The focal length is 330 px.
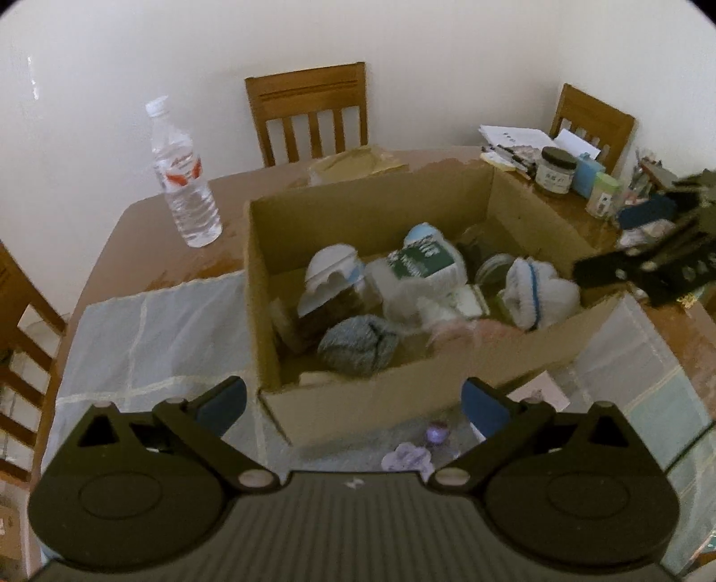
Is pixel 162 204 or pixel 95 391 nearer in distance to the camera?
pixel 95 391

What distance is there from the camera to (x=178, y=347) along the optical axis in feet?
1.00

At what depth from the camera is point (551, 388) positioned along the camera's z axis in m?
0.24

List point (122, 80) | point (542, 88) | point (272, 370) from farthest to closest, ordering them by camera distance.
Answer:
point (542, 88) → point (122, 80) → point (272, 370)

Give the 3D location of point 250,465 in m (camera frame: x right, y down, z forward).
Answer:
(-0.023, 0.035, 0.065)

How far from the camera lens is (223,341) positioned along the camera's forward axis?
31.0 centimetres

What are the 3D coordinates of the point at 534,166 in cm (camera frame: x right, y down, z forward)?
(34.3, -26.9, 54.7)

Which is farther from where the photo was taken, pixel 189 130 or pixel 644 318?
pixel 189 130

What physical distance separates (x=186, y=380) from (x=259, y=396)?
15.3 centimetres

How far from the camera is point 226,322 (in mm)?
327

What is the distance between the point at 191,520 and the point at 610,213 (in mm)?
650

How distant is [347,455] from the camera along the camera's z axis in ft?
0.79

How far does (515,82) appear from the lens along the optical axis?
0.99 m

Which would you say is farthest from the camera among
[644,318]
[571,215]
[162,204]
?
[162,204]

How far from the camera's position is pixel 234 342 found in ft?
1.02

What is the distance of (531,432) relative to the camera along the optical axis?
0.07 m

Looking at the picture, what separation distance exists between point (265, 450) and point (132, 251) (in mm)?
390

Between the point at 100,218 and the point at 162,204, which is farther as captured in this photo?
the point at 100,218

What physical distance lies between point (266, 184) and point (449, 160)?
34.7 cm

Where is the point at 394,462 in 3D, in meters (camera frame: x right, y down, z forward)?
(0.027, 0.119, 0.234)

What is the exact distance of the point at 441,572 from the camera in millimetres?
36

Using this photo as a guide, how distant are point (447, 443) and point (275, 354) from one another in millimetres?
155

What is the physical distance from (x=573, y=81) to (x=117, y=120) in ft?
5.52
